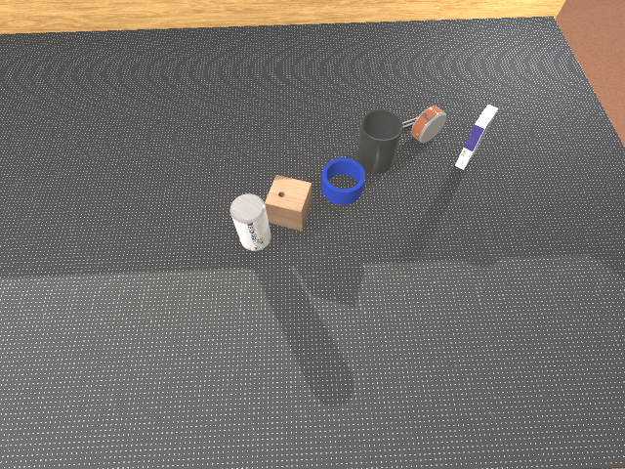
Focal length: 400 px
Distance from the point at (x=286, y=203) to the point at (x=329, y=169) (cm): 15.3
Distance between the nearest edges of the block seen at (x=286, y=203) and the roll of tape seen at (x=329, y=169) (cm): 3.4
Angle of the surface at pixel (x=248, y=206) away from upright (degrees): 90
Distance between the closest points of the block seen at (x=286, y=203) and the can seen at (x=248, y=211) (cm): 1.2
